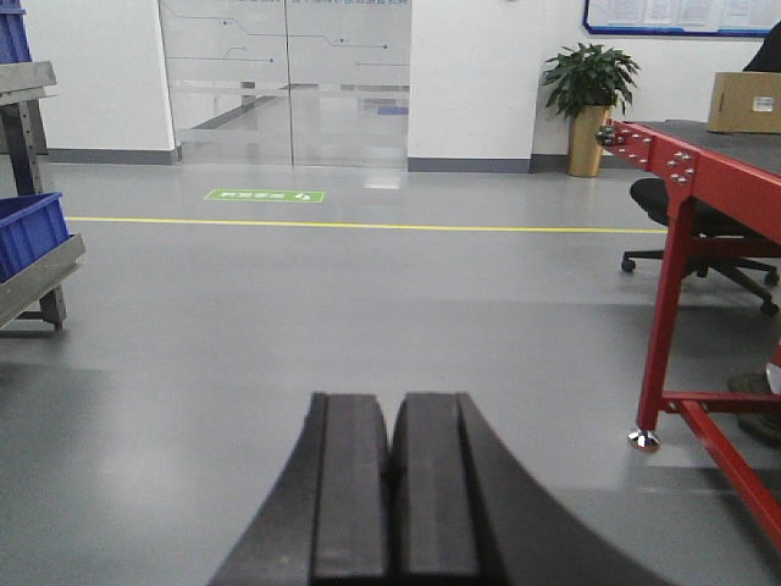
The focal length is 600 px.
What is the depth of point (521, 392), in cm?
182.9
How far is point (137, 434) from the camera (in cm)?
160.7
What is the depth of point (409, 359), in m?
2.00
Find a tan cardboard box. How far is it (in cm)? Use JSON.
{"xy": [745, 100], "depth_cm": 158.6}
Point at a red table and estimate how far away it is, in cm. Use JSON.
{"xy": [683, 160], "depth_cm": 141.1}
